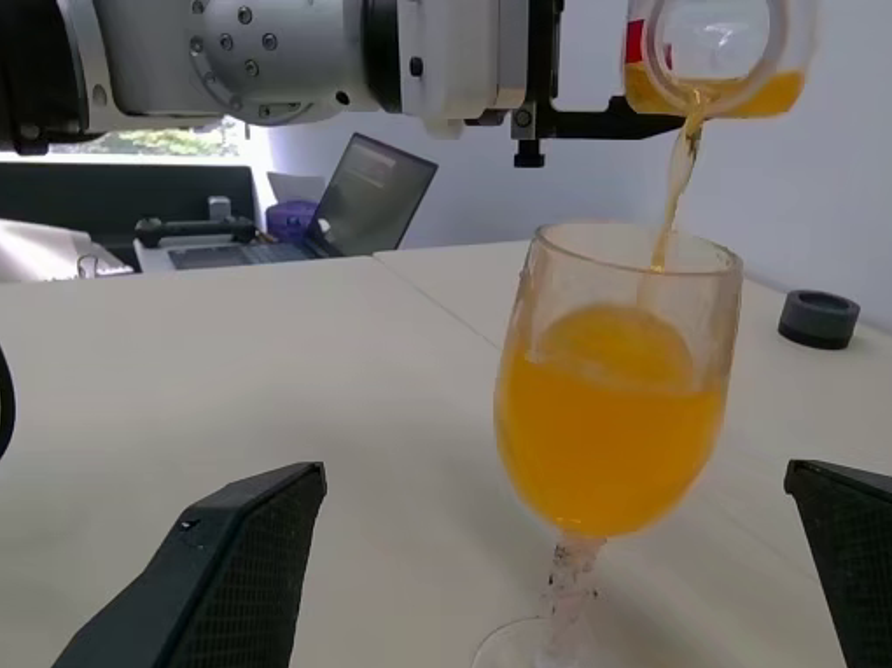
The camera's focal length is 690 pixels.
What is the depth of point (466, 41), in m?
0.22
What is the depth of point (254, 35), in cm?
23.9
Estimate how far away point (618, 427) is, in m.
0.18
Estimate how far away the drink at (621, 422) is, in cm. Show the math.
Actual size ≈ 6.2 cm
Endpoints: (497, 407), (715, 434)
Size in the image = √((715 − 497)² + (434 − 407)²) = 220 px
Depth = focal length × actual size ÷ size in the image = 690 × 6.2 ÷ 220 = 19.4 cm
